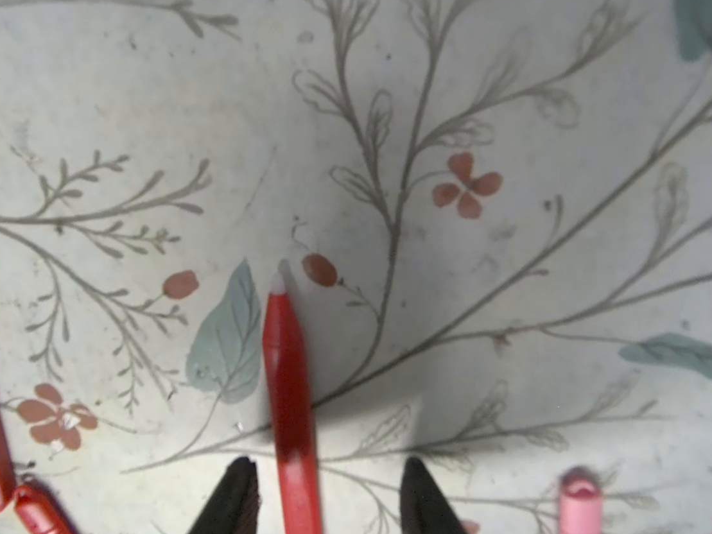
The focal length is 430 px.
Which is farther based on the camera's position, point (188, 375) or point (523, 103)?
point (188, 375)

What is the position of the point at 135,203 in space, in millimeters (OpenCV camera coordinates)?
(-46, -12, 86)

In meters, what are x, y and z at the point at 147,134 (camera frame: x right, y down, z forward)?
(-0.041, -0.025, 0.082)

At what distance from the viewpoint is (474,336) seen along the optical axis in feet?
0.31

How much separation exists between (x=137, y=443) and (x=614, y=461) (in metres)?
0.11

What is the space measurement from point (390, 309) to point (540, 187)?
0.122 ft

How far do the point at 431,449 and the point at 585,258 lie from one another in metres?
0.05

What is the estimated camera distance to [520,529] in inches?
4.37

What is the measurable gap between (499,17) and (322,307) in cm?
6.1

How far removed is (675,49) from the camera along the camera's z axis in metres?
0.07

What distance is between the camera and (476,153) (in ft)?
0.27

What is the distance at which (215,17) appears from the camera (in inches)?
2.93

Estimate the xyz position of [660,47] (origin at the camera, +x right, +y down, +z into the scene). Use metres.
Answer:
(0.052, -0.035, 0.075)

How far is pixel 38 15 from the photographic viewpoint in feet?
0.24

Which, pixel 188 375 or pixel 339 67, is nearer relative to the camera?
pixel 339 67

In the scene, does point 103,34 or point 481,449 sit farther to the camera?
point 481,449

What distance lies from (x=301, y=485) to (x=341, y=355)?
0.105ft

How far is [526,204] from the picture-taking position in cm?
8.5

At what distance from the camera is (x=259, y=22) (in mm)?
75

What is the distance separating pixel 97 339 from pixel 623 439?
12.0 cm

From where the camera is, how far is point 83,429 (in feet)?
0.35
